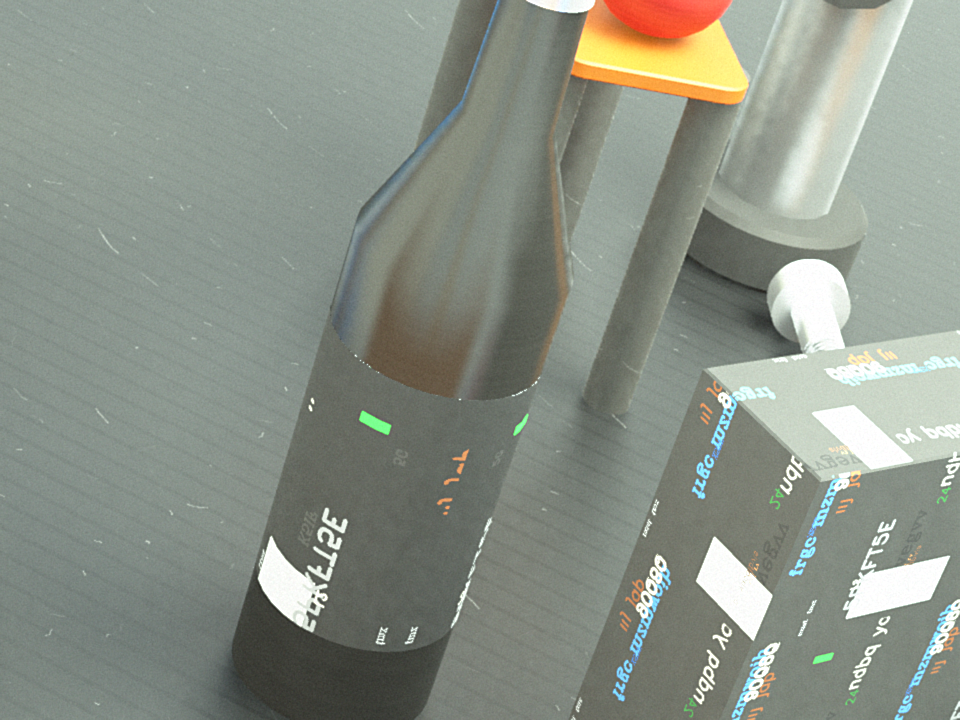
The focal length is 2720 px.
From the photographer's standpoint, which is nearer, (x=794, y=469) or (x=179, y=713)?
(x=794, y=469)

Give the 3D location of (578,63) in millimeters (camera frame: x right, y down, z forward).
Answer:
(40, -120, 1100)

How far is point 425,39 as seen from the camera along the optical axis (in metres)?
1.480

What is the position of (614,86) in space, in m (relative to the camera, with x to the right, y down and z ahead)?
(0.064, -0.129, 1.284)

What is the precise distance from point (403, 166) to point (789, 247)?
1.521 ft

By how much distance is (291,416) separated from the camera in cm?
113.9

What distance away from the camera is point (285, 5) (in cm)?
146.7

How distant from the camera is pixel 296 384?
1.160 metres

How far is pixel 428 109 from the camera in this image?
1285 mm

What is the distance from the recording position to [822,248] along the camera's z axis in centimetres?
133.3

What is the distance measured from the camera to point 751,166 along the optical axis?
52.62 inches

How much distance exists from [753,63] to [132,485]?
0.628m

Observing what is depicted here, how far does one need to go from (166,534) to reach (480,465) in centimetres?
17.6

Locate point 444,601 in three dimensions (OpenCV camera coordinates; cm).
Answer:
(-1.3, 8.5, 95.9)

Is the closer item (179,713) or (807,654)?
(807,654)

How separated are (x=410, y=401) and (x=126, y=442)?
0.736 feet

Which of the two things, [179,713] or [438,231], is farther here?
[179,713]

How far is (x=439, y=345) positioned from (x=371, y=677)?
0.465ft

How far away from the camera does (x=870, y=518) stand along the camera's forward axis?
0.868 meters

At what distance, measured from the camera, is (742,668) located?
0.879 meters

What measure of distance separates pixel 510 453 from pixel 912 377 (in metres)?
0.140
